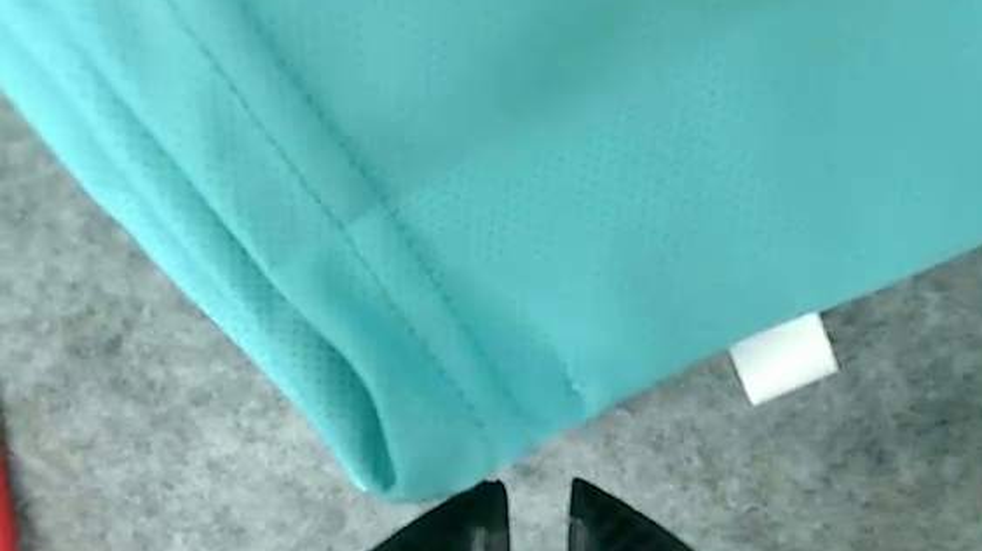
[request] Does a 1.2 inches opening suffice to grasp the small white tag across its width?
(A) Yes (B) No
[reply] A
